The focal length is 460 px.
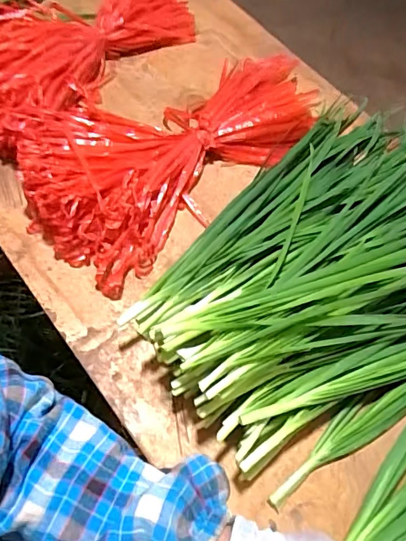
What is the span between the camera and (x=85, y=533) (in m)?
0.287

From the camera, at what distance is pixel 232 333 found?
345 mm

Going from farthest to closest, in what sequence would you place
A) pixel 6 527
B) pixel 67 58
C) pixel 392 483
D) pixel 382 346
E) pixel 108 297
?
pixel 67 58, pixel 108 297, pixel 382 346, pixel 392 483, pixel 6 527

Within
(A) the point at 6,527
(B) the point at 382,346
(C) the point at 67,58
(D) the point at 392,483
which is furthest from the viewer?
(C) the point at 67,58

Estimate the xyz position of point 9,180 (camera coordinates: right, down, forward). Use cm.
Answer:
(-20.3, -9.5, 49.3)

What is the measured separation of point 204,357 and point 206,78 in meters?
0.399

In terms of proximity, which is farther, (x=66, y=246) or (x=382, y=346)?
(x=66, y=246)

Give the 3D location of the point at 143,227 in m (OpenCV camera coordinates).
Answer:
(-0.059, -0.043, 0.459)

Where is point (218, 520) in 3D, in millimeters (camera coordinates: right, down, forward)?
(11, 161, 296)

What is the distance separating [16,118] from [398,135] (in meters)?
0.440

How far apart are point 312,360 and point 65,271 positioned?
0.245m

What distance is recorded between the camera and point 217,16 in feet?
2.151

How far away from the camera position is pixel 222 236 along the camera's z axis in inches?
17.52

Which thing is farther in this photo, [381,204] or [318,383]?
[381,204]

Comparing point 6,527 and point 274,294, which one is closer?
point 6,527

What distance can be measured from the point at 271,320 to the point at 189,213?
183mm

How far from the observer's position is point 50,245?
46.1 centimetres

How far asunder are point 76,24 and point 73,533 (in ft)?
1.718

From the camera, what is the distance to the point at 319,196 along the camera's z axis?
0.447 meters

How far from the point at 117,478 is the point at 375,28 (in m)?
1.777

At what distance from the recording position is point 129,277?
45.0 cm

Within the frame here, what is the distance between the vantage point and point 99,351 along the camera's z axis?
0.415 metres

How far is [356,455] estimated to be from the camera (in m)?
0.386
